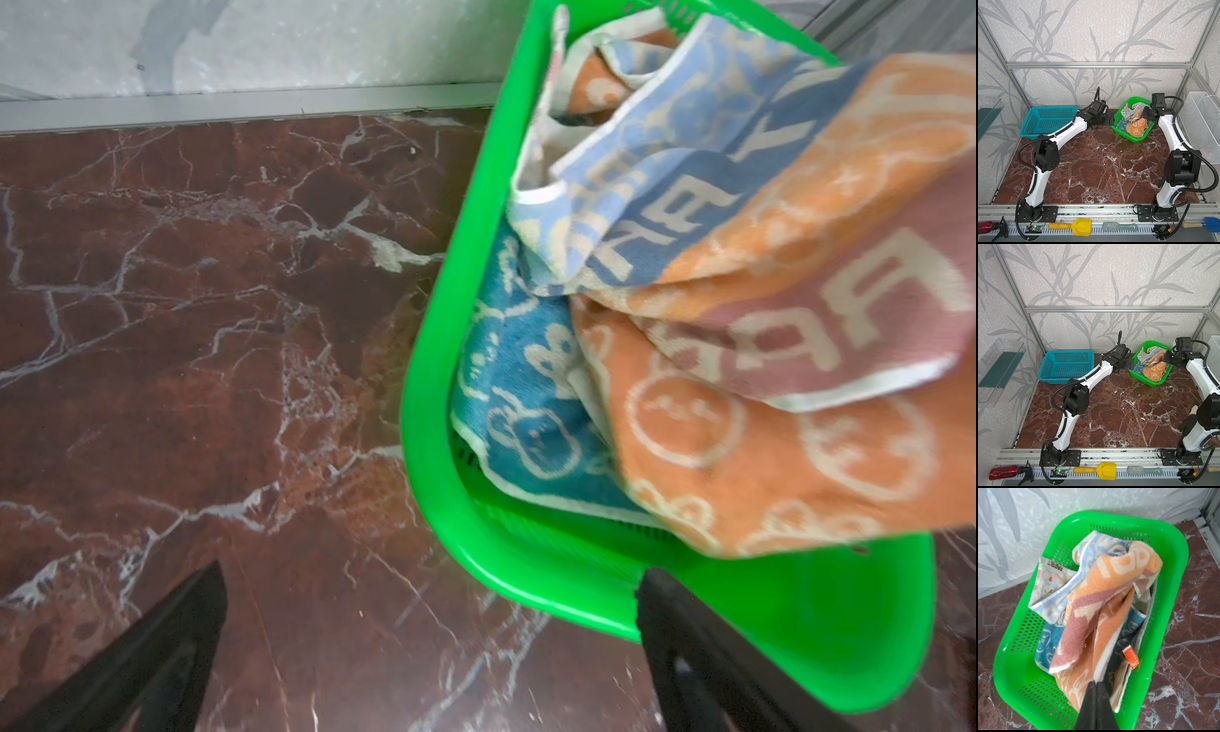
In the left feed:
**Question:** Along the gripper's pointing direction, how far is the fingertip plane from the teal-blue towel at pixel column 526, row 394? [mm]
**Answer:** I'd say 160 mm.

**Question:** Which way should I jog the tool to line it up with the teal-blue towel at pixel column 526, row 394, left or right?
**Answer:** Right!

